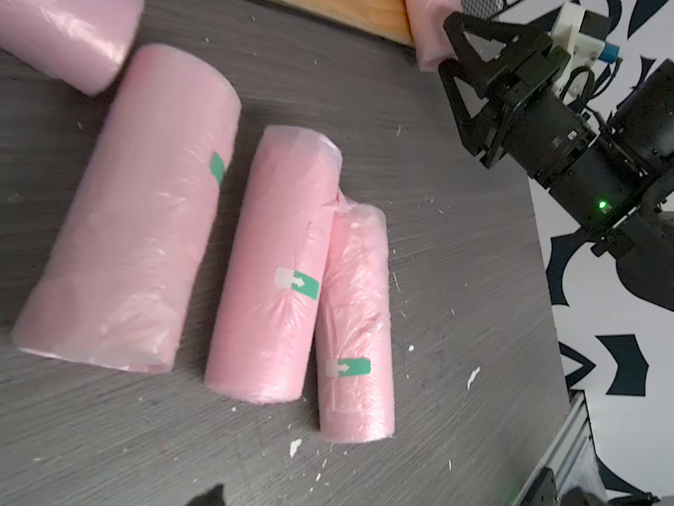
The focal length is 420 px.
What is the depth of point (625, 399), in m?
0.696
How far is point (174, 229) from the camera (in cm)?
17.5
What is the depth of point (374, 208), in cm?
28.6
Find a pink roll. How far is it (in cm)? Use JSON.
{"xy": [108, 302], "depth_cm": 15.2}
